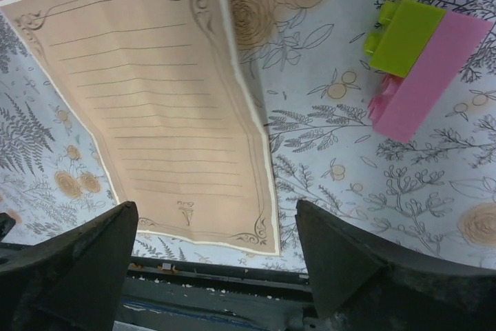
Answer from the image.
> Quick check: fingertips to the paper near (134,58), along the approach axis, how far, in mm? Format: JSON
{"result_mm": 138}
> How far left or right of the fingertips is the paper near (134,58), in mm? Format: JSON Positive means right.
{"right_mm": -66}
